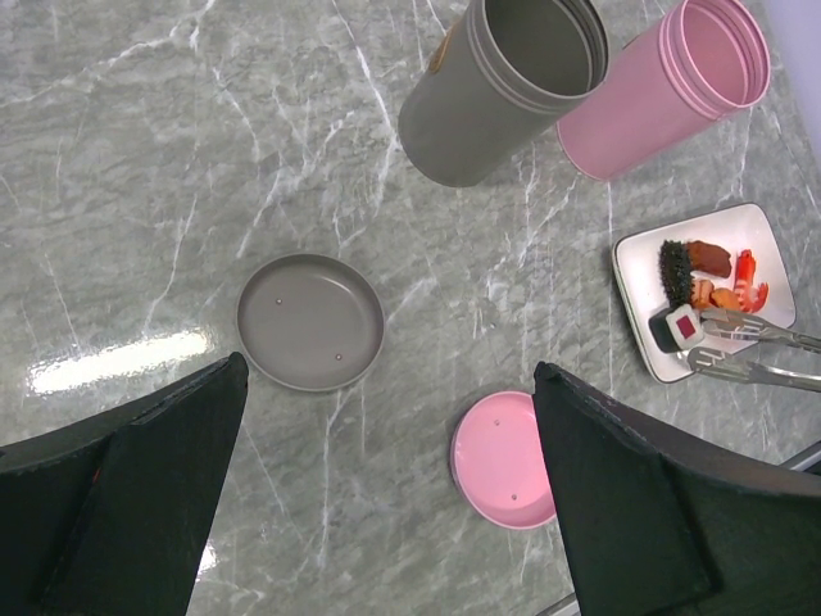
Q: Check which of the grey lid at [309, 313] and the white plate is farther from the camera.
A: The white plate
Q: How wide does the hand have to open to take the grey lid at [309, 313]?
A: 0.115 m
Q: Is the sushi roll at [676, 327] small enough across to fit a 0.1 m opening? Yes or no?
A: Yes
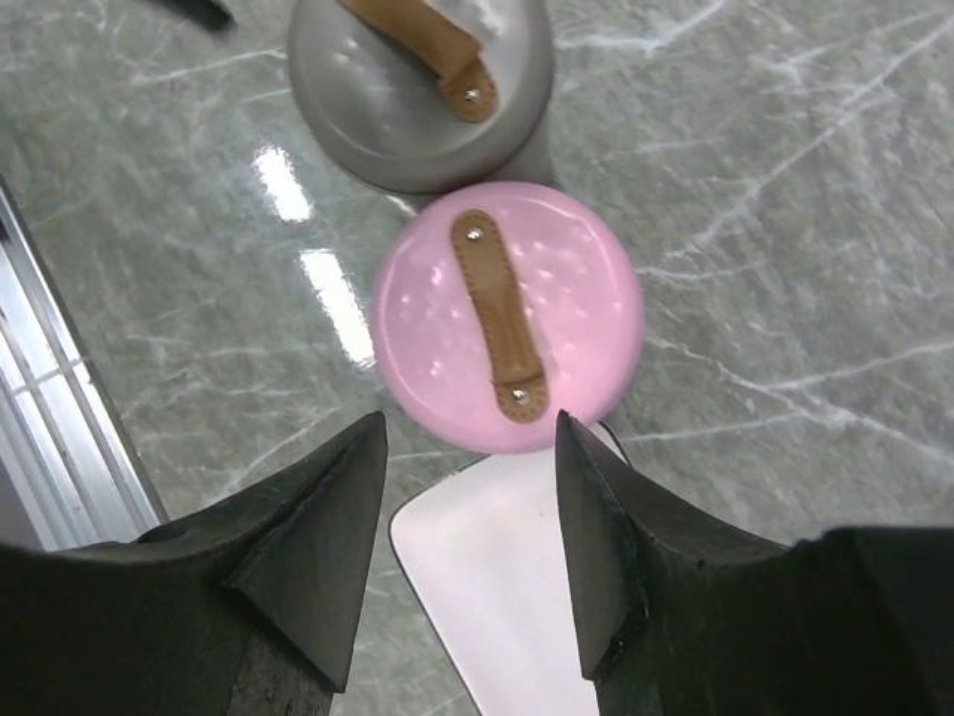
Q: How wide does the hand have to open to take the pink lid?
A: 0.103 m
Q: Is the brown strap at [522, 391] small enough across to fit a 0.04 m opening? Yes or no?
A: Yes
